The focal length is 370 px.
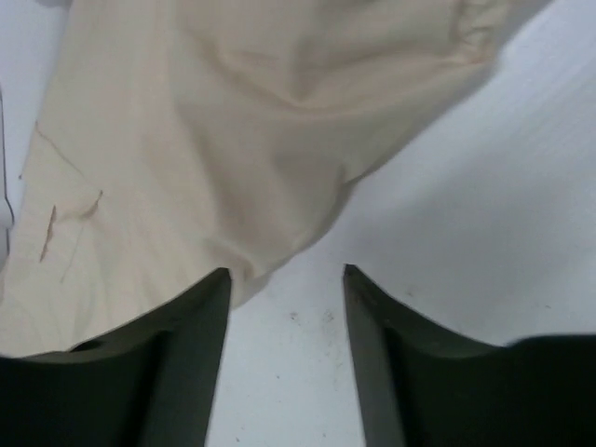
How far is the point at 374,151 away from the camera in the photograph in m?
0.199

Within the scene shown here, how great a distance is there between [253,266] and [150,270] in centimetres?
13.8

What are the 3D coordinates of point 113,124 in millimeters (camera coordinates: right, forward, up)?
(-155, 303, 85)

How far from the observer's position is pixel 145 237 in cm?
33.4

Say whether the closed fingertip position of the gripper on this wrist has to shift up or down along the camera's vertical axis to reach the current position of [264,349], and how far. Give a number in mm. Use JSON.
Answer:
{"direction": "down", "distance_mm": 85}

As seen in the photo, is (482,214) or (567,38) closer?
(567,38)

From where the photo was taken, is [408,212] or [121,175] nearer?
[408,212]

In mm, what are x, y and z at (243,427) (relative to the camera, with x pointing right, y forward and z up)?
(-57, 369, -204)

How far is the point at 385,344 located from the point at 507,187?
140 millimetres

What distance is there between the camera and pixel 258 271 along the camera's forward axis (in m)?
0.265

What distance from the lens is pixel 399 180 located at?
0.666ft

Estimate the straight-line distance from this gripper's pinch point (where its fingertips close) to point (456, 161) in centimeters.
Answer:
10.6

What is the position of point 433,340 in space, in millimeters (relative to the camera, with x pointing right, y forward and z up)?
(27, 74, -23)

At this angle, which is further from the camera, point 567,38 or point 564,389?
point 567,38

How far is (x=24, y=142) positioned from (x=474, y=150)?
1.445ft

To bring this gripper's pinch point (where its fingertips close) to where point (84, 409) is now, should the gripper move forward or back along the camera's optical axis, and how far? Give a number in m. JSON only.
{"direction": "back", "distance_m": 0.096}

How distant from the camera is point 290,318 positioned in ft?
0.920

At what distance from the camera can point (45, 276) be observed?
0.474 metres

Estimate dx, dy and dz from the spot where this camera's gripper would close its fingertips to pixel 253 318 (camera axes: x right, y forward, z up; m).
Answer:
(-0.032, 0.152, -0.057)

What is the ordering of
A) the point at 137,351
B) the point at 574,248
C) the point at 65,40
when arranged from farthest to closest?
1. the point at 65,40
2. the point at 574,248
3. the point at 137,351

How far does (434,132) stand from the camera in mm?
186

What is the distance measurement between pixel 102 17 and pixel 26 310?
0.481m

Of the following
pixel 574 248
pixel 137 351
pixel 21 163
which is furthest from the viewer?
pixel 21 163

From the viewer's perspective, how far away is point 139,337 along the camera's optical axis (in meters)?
0.079

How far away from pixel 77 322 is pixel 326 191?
42.0cm

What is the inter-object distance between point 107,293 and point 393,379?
41.1 centimetres

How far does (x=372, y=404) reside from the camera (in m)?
0.089
